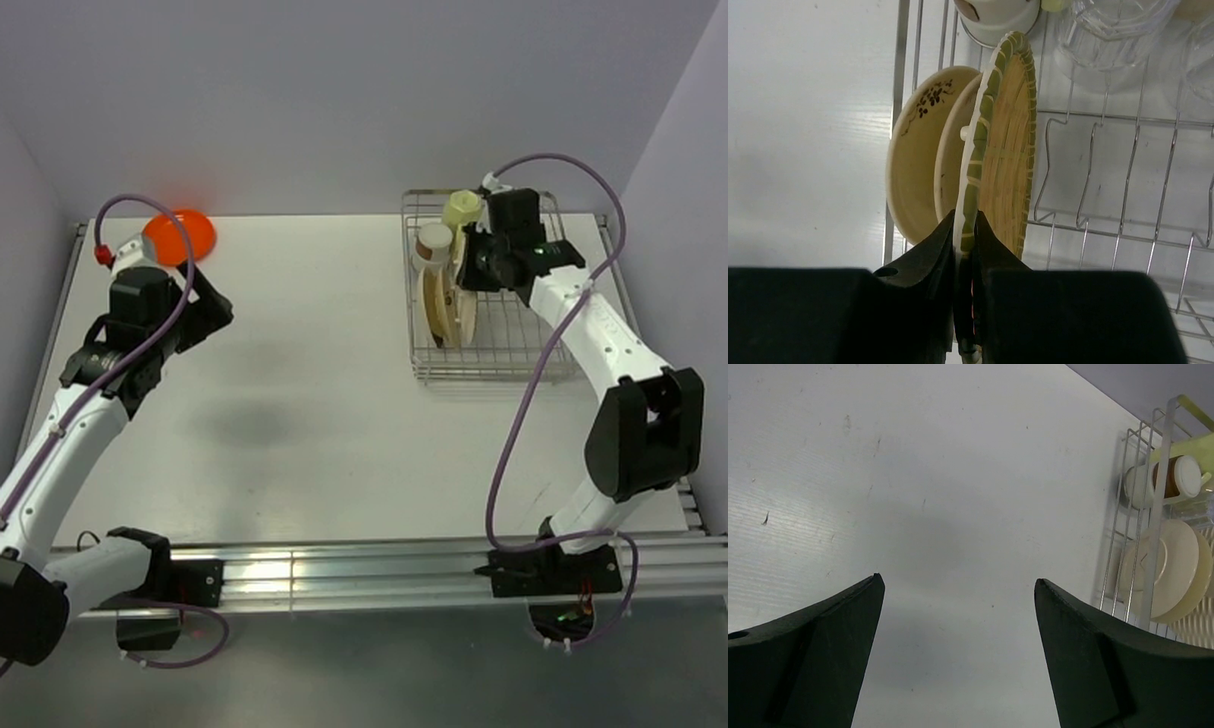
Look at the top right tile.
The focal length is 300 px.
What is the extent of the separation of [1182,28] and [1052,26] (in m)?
0.116

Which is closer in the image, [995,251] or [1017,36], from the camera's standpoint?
[995,251]

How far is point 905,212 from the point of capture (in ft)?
0.660

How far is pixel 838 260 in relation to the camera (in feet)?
1.236

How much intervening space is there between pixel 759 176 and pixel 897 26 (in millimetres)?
267

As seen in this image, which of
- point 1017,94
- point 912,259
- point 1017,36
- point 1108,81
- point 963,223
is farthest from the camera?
point 1108,81

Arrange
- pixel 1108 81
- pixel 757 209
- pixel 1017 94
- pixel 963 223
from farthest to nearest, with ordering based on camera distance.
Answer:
pixel 757 209, pixel 1108 81, pixel 1017 94, pixel 963 223

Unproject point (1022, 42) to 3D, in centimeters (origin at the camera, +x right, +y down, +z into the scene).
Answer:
(2.4, -7.3, 15.6)

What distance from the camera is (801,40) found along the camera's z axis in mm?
358

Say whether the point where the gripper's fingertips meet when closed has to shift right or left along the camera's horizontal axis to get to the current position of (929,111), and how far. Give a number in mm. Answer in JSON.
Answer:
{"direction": "left", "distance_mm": 29}

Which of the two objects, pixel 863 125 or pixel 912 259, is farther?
pixel 863 125

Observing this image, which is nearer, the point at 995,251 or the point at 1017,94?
the point at 995,251

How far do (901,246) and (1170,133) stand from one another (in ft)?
1.013

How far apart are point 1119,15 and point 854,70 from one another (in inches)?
11.15

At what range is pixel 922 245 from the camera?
0.322 feet

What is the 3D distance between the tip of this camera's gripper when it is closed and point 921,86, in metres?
0.098

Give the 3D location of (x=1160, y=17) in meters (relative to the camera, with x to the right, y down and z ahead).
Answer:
(0.112, -0.100, 0.181)

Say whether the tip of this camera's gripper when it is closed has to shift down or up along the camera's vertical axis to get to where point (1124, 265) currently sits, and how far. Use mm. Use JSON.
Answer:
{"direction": "down", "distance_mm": 67}

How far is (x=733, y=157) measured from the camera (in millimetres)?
398

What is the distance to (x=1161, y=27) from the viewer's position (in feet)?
0.642

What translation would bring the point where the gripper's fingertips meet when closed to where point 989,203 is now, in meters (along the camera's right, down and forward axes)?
(0.012, -0.005, 0.023)

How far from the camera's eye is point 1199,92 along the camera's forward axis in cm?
22.0

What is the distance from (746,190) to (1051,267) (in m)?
0.406

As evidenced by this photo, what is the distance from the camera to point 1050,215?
311mm

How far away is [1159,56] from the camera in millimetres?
273

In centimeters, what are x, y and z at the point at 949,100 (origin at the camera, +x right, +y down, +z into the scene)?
(-2.2, -6.2, 23.3)

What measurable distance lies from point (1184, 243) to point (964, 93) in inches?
10.17
